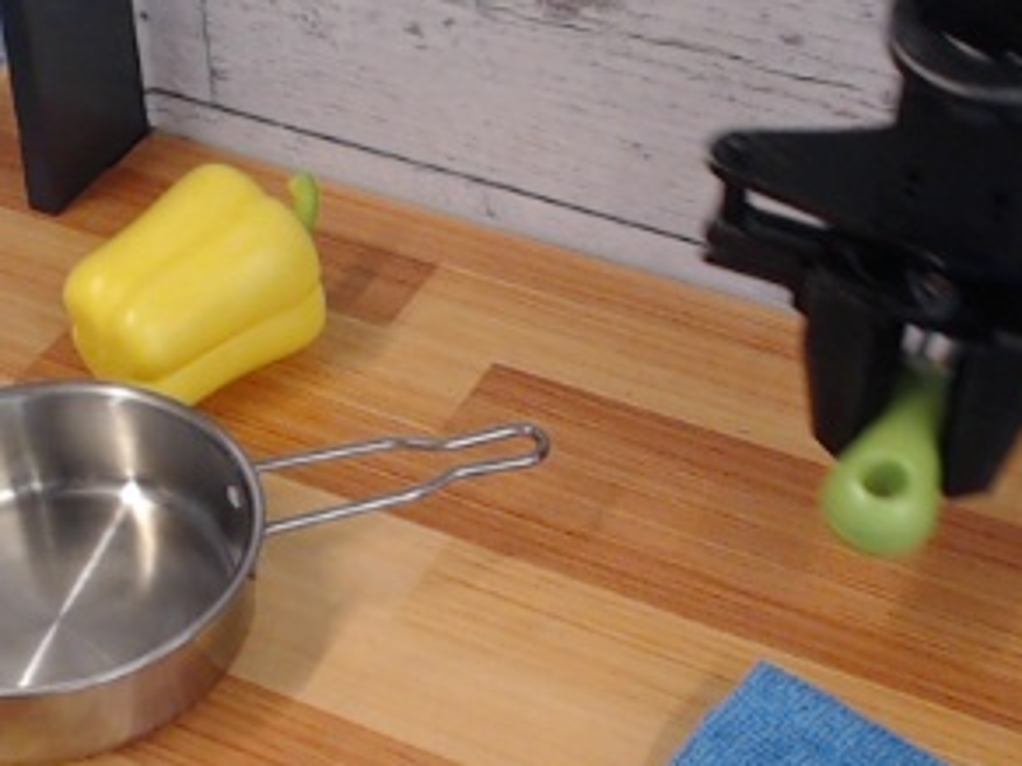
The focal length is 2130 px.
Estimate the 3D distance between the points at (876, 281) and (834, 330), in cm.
1.3
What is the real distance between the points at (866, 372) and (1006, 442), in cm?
3.2
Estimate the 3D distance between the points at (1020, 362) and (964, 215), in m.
0.034
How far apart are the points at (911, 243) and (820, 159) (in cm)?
2.9
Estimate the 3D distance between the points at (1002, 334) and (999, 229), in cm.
2.7
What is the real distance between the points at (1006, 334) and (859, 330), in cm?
2.9
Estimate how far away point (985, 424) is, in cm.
42.9
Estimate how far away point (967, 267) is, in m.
0.402
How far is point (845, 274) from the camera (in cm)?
42.1
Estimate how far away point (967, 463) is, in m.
0.440
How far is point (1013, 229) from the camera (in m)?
0.392
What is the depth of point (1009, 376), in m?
0.415
